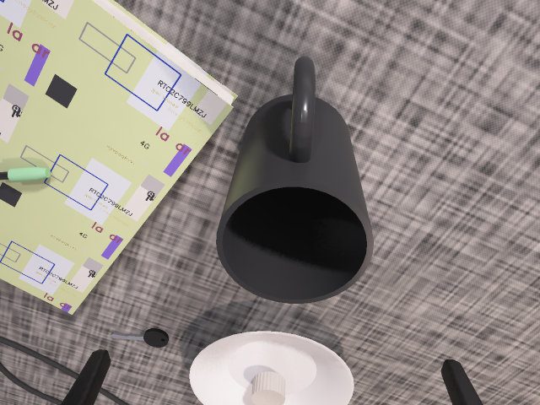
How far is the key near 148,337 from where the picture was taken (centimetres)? 40.4 centimetres.
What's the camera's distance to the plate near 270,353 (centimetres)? 40.5 centimetres.
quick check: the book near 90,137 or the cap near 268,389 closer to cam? The book.
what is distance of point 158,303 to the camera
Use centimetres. 38.3 centimetres.
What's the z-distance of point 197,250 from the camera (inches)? 13.6 inches.
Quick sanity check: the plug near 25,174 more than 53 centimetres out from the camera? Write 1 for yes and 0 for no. 0
